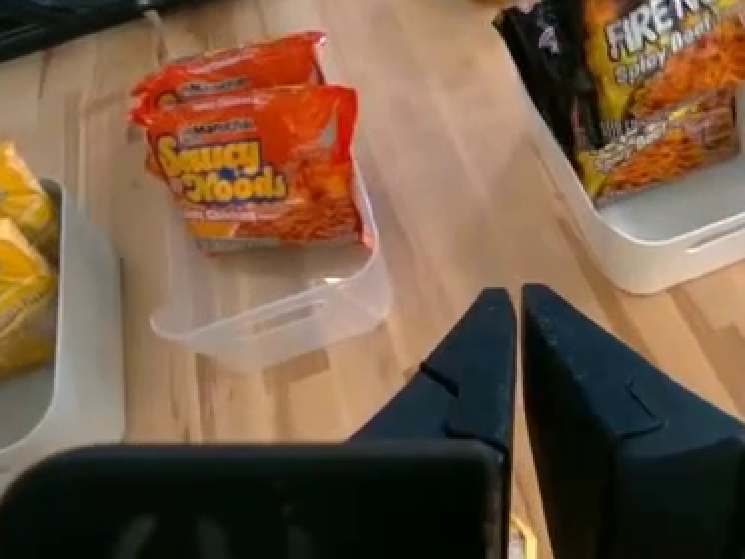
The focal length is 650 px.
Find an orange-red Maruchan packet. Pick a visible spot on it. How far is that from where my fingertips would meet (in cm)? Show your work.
Where the fingertips would meet: at (520, 309), depth ≈ 10.9 cm
Orange-red Maruchan packet: at (252, 152), depth ≈ 41.2 cm
Ahead = object depth − fingertip depth = 41.2 − 10.9 = 30.3 cm
Right of the fingertips ≈ -14.1 cm
Down from the fingertips ≈ -4.8 cm
Distance = √(ahead² + right² + down²) = √(30.3² + (-14.1)² + (-4.8)²) = 33.8 cm
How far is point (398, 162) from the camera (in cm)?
51.3
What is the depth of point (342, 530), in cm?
3.6
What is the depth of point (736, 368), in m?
0.385
